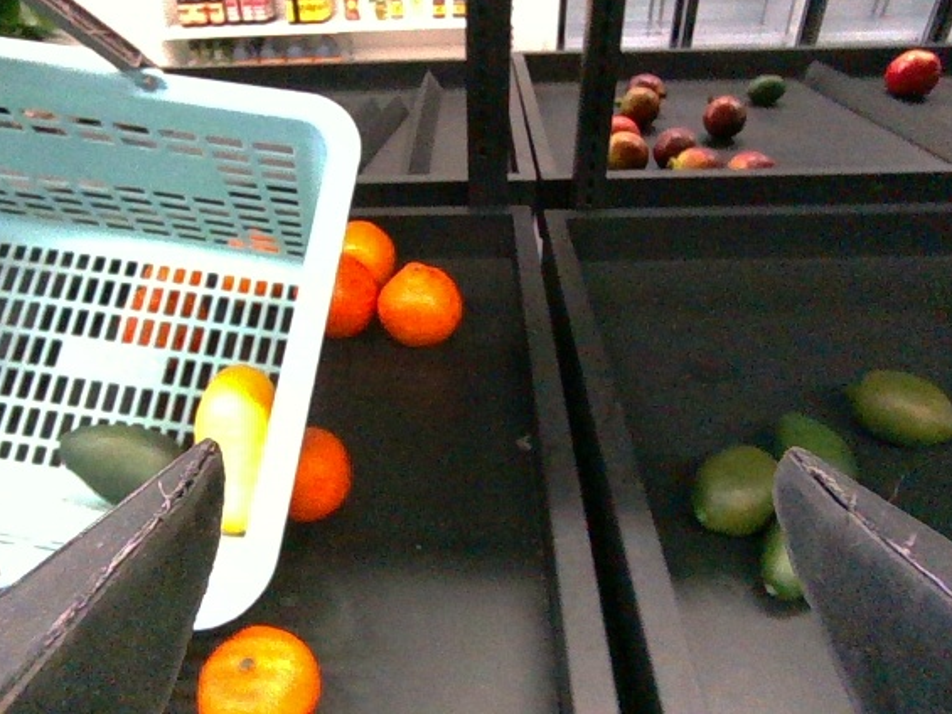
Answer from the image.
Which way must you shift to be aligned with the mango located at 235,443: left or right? Left
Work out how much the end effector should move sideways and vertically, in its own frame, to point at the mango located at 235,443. Left: 15.4 cm, down: 23.9 cm
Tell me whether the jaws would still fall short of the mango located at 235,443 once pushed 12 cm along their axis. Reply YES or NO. YES
